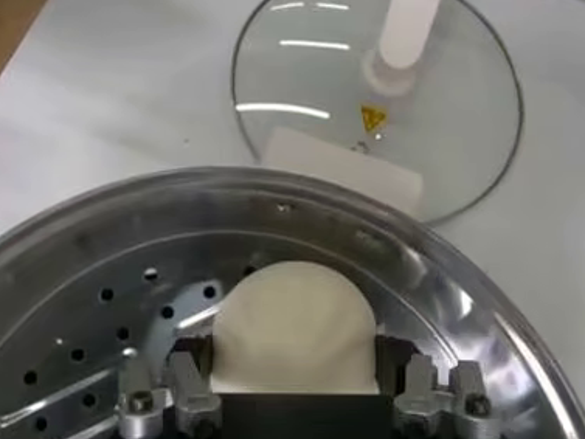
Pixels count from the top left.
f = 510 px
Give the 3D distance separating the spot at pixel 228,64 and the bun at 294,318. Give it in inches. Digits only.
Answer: 13.1
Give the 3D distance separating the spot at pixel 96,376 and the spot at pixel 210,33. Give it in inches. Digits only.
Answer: 14.1
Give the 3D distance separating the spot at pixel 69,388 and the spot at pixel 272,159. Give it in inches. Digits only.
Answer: 6.0
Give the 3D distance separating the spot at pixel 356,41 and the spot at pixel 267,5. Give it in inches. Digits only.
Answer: 3.8
